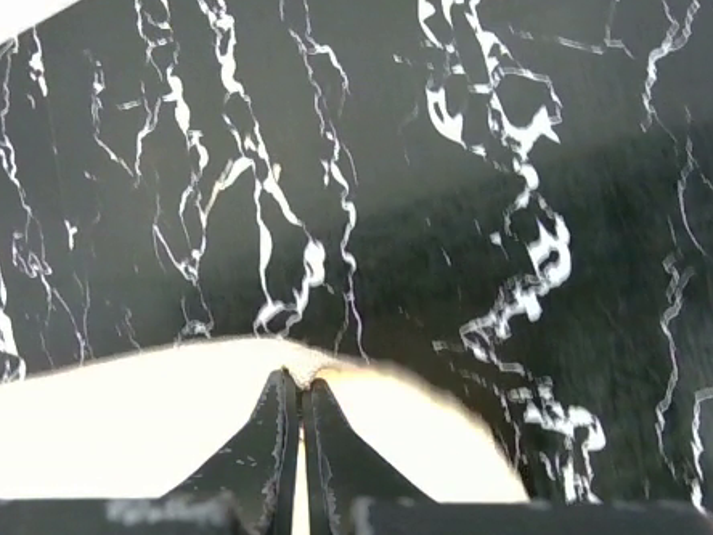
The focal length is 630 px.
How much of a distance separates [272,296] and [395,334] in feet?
0.216

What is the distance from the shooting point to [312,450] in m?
0.096

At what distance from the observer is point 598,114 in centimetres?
25.8

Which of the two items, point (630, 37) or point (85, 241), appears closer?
point (630, 37)

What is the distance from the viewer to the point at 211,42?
325 millimetres

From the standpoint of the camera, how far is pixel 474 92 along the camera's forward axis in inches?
10.87

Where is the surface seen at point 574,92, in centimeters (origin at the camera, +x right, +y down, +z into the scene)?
(8.6, -6.9, 26.2)

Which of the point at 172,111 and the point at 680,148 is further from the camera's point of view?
the point at 172,111

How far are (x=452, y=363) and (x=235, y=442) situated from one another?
0.618ft

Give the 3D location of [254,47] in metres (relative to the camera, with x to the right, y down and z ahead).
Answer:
(-0.051, -0.109, 0.316)

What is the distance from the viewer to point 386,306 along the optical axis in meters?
0.287

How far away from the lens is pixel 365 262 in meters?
0.291

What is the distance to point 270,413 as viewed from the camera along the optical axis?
11.2cm

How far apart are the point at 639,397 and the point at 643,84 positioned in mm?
121

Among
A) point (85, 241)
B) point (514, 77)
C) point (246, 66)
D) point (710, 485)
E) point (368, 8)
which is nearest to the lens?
point (710, 485)

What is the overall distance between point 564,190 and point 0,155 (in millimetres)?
331

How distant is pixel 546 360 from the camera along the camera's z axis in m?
0.261

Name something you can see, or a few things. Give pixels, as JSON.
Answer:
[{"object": "napkin", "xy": [28, 429]}]
